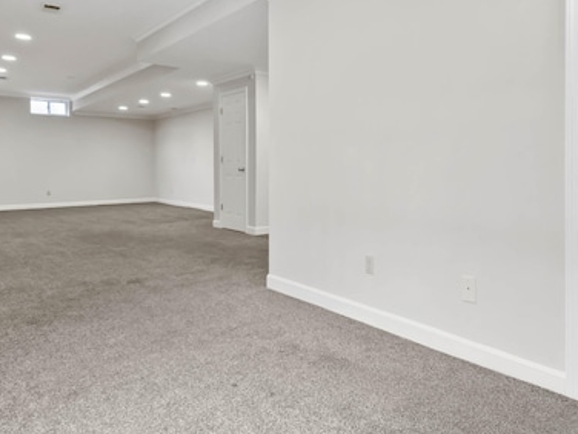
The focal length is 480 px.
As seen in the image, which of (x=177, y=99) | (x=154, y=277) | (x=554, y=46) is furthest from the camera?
(x=177, y=99)

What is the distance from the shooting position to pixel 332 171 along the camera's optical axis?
307 centimetres

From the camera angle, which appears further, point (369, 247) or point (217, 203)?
point (217, 203)

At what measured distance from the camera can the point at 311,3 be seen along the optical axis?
3.13 metres

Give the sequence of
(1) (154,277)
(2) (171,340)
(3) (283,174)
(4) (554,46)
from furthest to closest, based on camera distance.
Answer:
(1) (154,277), (3) (283,174), (2) (171,340), (4) (554,46)

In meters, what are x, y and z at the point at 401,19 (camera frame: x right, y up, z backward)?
(0.61, 1.07, -2.48)

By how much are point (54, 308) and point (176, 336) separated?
1156mm

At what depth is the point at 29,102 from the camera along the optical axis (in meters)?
11.3

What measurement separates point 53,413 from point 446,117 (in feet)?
6.87

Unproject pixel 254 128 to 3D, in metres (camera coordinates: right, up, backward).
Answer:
(-0.46, 1.25, -6.82)

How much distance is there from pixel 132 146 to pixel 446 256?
11681 millimetres

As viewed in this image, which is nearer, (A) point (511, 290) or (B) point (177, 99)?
(A) point (511, 290)

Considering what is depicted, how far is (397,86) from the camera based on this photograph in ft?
8.34

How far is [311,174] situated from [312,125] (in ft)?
1.09

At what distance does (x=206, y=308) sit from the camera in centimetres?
332

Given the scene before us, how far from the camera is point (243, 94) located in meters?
6.96

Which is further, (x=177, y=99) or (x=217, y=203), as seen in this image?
(x=177, y=99)

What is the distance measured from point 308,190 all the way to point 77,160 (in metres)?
10.2

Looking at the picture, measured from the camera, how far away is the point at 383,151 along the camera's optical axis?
267 centimetres

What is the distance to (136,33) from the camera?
573cm

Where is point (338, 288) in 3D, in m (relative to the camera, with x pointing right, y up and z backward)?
(0.33, -0.45, -3.09)

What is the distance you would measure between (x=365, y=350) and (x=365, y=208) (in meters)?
0.82

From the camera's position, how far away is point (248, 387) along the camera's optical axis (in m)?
2.13
